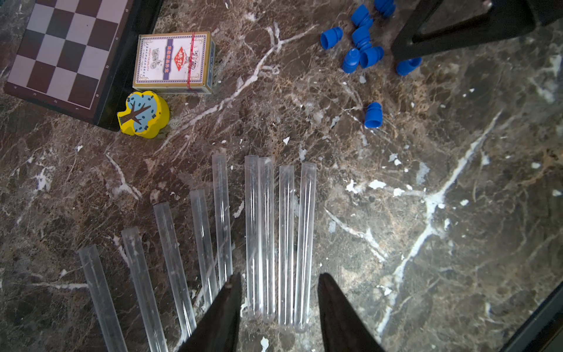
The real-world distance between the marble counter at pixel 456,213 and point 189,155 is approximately 0.28m.
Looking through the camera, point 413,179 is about 0.19m away.
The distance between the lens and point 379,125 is 0.19m.
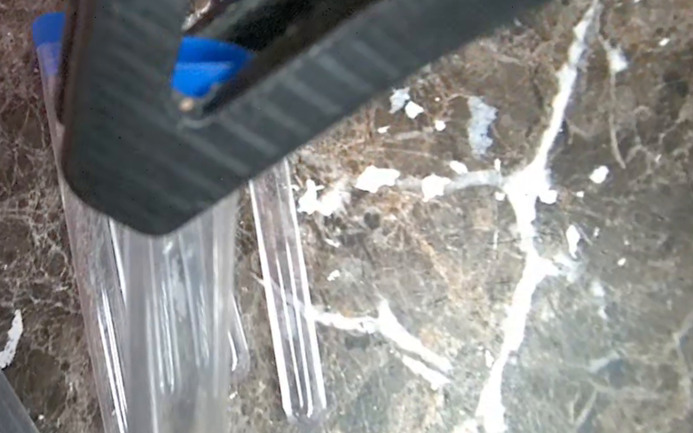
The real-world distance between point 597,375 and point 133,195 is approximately 0.21m.
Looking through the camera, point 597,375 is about 0.24m away.
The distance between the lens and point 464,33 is 0.06m.
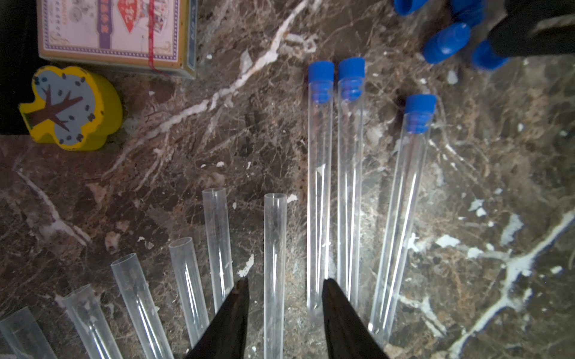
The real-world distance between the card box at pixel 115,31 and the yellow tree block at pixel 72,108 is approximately 0.05m.
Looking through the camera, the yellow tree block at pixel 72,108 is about 0.13m away.
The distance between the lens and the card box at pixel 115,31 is 0.12m.
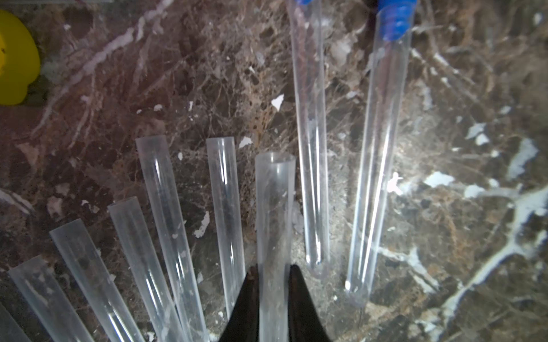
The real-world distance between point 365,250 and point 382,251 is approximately 0.01m.
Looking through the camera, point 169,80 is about 0.11m away.
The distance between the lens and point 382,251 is 0.12m.
